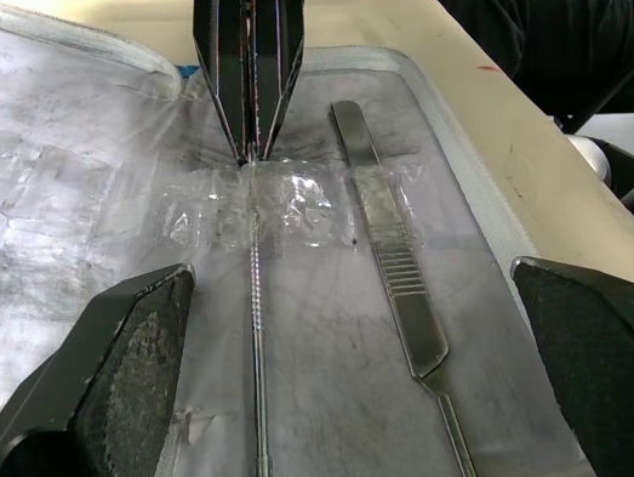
Is the surface at 600,358 or the surface at 61,154 the nearer one? Use a full sentence.
In the depth comparison of the surface at 600,358 and the surface at 61,154, the closer one is the surface at 600,358.

Can you tell how far the surface at 336,47 is from the camera? (Unit: cm) Tell me briefly.
The surface at 336,47 is at a depth of 17.6 centimeters.

Depth reading at the surface at 439,250? (Unit: cm) Use a full sentence.
The image puts the surface at 439,250 at a depth of 11.1 centimeters.

In this picture, how far from the camera is the surface at 269,282? (Unit: cm) Use a full sentence.
The range from the camera to the surface at 269,282 is 10.3 centimeters.

Is the surface at 269,304 in front of the surface at 142,107, as seen from the camera? Reply YES or NO.
YES

